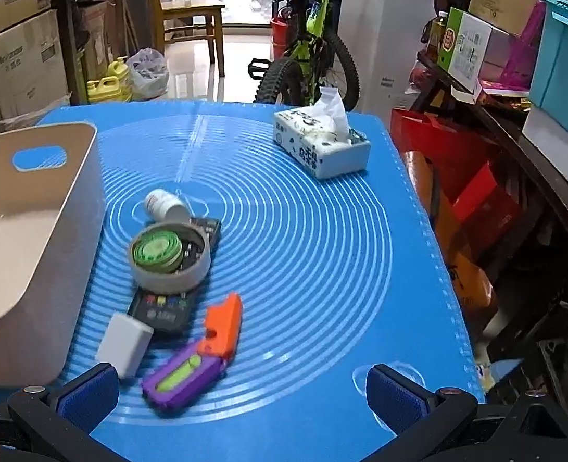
depth from camera for the tissue box seen at (321, 147)
Give it in m. No need to be exact.
=> 0.53 m
From this vantage point, how far off is the small white bottle seen at (167, 204)? Give it in m. No need to be exact.
=> 0.41 m
From the camera, how far is the white charger block seen at (124, 344)? Give it in m. No need to be exact.
=> 0.30 m
How far is the tape roll seen at (170, 258) from me, looking through this camera? Give it in m. No need to be exact.
=> 0.37 m
